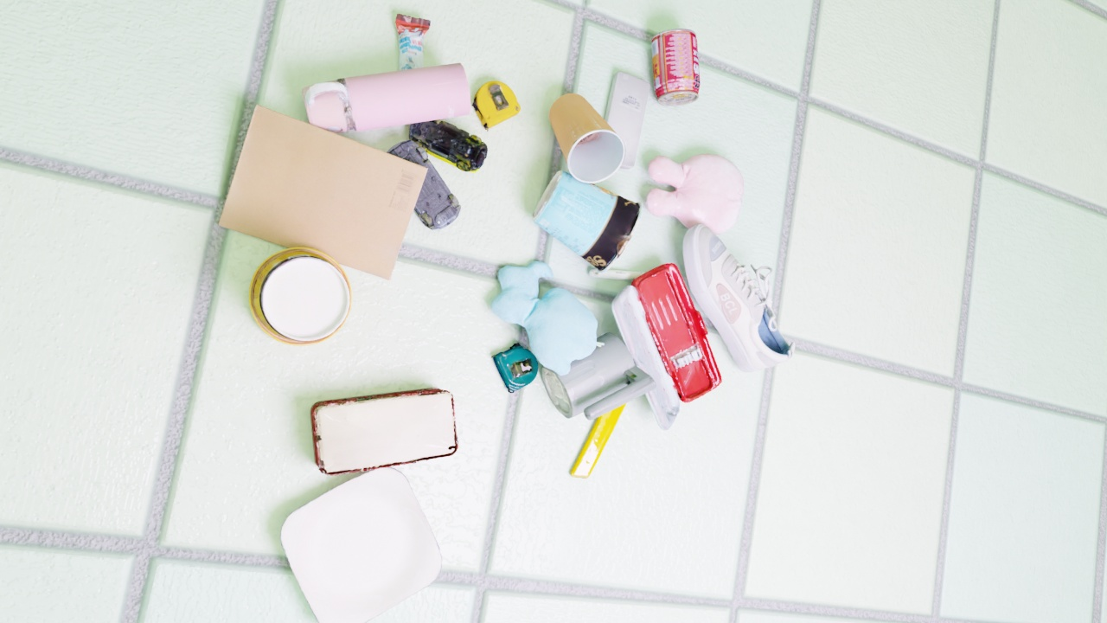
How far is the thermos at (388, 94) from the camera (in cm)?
97.1
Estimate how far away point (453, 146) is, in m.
1.018
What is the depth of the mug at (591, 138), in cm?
105.6
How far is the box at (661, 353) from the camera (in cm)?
111.2
